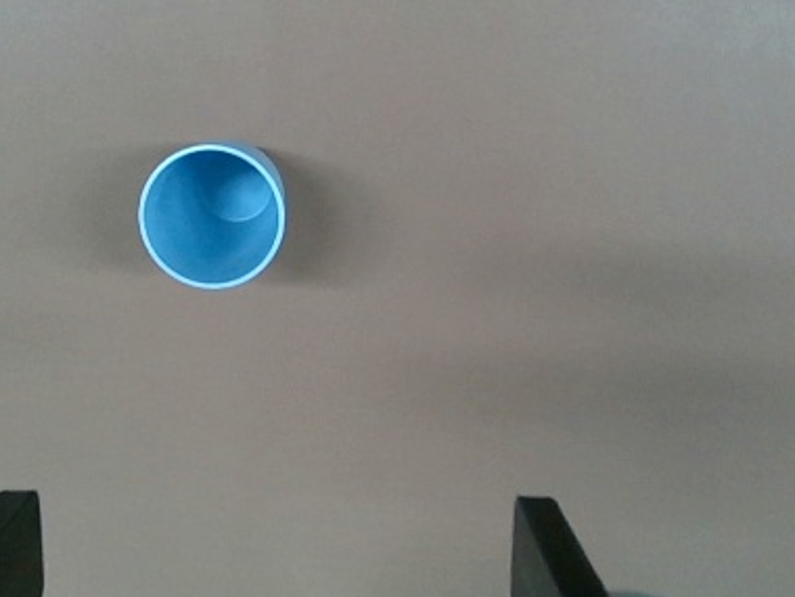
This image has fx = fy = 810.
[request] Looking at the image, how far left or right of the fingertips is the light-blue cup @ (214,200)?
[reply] Left 6.7 centimeters
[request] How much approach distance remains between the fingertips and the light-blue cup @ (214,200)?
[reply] 37.6 centimeters
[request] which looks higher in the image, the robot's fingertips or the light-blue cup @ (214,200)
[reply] The light-blue cup @ (214,200)
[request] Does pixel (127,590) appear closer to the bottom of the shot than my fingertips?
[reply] Yes
